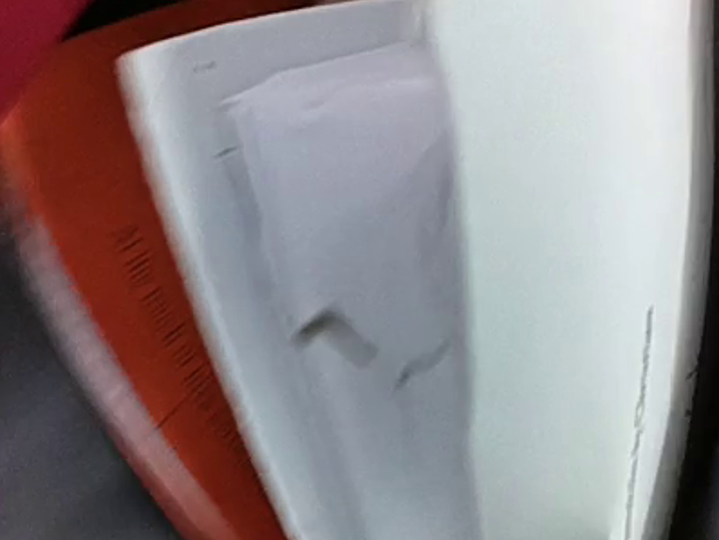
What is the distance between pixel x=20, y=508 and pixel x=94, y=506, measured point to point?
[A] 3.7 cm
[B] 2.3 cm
B
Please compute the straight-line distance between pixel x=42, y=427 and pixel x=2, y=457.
1.4 cm.
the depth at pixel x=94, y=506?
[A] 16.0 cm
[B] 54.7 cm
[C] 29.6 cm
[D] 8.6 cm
A
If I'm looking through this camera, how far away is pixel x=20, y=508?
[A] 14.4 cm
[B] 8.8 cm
A
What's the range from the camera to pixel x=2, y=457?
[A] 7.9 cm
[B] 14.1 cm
B
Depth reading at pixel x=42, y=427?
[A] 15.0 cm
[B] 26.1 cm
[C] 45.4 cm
A
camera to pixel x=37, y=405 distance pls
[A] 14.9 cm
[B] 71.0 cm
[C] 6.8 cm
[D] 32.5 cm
A
